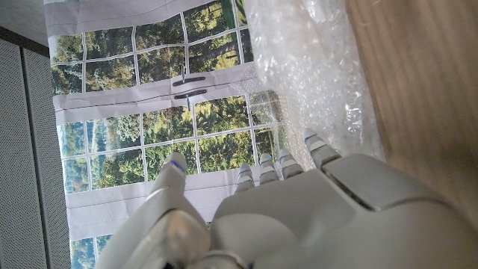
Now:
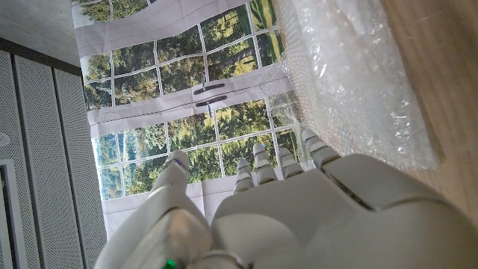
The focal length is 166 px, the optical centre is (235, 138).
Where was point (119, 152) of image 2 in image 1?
[87, 142]
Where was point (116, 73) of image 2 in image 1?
[88, 57]
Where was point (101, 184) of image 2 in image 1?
[65, 176]
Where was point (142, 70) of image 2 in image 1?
[118, 56]
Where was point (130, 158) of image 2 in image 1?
[99, 149]
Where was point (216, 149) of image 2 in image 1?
[193, 144]
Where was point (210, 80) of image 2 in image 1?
[191, 72]
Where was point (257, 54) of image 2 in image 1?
[240, 49]
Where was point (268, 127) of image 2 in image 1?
[247, 124]
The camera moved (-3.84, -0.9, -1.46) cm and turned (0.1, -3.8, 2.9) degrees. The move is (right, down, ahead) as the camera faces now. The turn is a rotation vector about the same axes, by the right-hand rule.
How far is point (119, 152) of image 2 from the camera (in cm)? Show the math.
In image 1: (87, 142)
Lens distortion: small
With the camera's turn undone = (87, 142) rotated by (-0.1, 3.8, -2.9) degrees = (106, 149)
Disparity in x = 106 − 119 = -13 px
Pixels from centre = 106 − 235 = -129 px
Depth = (focal length × move right − pixels from centre × move ahead) / disparity = (166 × (-3.84) − (-129) × (-1.46)) / (-13) = (-637.44 − 188.34) / (-13) = -825.78 / (-13) = 63.5 cm
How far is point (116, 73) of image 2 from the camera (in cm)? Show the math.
In image 1: (88, 57)
Lens distortion: small, but non-square pixels can throw off triangulation
Depth by eye ≈ 68.7 cm
